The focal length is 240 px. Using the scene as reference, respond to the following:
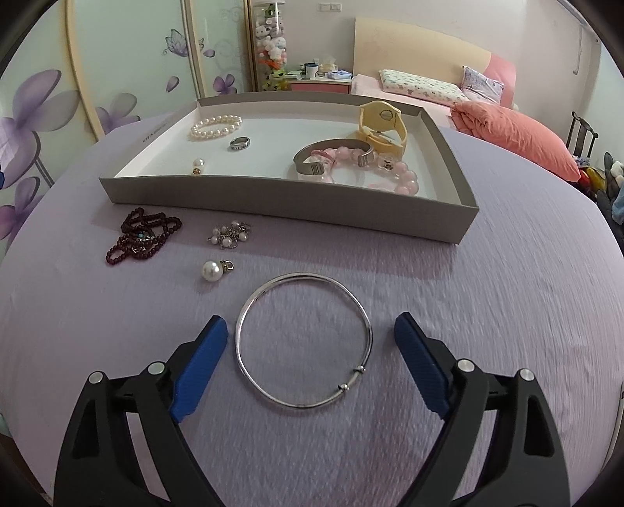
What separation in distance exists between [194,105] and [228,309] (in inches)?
12.84

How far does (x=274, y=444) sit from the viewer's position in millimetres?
83

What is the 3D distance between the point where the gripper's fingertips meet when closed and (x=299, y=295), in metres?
0.016

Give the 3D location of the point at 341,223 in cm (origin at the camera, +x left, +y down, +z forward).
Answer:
(-2.0, -2.0, 15.7)

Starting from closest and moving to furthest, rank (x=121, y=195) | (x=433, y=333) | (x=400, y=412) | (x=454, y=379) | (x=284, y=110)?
(x=454, y=379) → (x=400, y=412) → (x=433, y=333) → (x=121, y=195) → (x=284, y=110)

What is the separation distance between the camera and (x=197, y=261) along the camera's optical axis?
14.4 centimetres

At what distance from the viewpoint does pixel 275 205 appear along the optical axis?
6.09 inches

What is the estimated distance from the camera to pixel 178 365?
0.235ft

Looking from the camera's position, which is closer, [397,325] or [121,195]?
[397,325]

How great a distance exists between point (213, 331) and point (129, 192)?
0.167 meters

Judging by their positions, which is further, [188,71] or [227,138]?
[188,71]

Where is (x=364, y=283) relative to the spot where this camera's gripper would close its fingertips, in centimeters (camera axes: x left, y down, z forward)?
(-2.9, -1.9, 0.5)

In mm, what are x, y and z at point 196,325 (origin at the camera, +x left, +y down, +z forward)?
(63, 40, 118)

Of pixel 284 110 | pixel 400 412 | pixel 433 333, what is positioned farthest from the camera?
pixel 284 110

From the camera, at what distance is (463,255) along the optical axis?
0.477ft

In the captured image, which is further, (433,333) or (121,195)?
(121,195)

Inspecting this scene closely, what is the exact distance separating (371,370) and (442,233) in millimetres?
99

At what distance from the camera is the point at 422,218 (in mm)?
138

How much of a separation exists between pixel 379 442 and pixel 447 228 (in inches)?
5.16

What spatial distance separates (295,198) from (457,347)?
131 millimetres

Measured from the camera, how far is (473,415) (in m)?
0.044

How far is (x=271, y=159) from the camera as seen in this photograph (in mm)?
213

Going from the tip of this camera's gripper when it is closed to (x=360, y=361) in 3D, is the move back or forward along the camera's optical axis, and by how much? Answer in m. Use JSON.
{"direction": "back", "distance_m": 0.021}

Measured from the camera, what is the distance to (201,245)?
153 mm

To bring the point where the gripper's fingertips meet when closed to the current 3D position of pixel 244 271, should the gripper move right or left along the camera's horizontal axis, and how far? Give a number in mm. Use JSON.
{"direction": "left", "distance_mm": 41}

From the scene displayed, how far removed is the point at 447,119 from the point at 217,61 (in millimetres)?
1537

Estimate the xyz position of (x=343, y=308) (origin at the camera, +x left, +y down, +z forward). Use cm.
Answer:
(-1.7, 2.9, 12.6)
